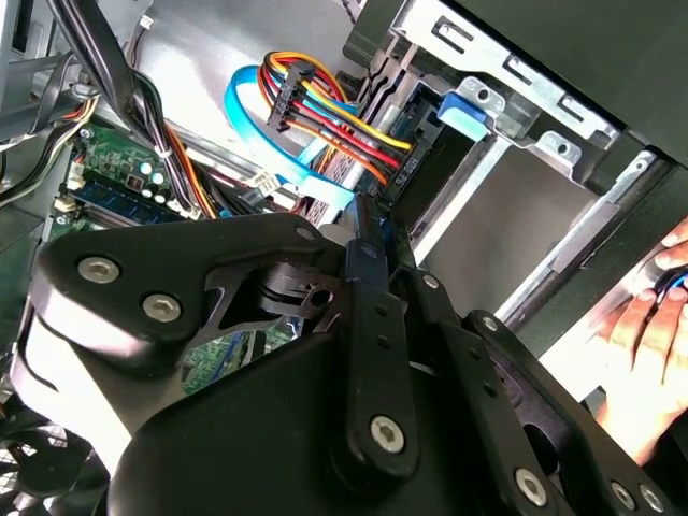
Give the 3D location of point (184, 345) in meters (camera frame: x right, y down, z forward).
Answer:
(-0.026, 0.015, 0.069)

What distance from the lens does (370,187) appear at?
0.17m

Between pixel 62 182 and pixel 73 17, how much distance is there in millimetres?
182

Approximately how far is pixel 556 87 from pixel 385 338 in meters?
0.10

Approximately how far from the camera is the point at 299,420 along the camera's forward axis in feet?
0.23

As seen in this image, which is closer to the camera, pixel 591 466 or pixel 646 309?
pixel 591 466

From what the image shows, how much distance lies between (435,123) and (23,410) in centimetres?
37.1

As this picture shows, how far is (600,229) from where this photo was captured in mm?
152

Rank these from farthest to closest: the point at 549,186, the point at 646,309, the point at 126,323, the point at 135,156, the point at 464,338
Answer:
the point at 646,309
the point at 135,156
the point at 549,186
the point at 464,338
the point at 126,323

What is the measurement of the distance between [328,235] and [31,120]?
187 millimetres

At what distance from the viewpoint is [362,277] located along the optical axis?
0.347ft

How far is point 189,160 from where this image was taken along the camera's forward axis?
0.24 metres

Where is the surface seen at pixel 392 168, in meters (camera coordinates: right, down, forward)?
(0.018, -0.031, 0.150)

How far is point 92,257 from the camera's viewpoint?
0.07 meters

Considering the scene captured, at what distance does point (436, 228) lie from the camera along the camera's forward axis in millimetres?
167

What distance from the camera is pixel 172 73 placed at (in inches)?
10.94

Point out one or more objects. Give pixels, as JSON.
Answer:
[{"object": "blue flat cable", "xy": [235, 109]}]

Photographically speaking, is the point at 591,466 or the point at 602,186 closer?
the point at 591,466
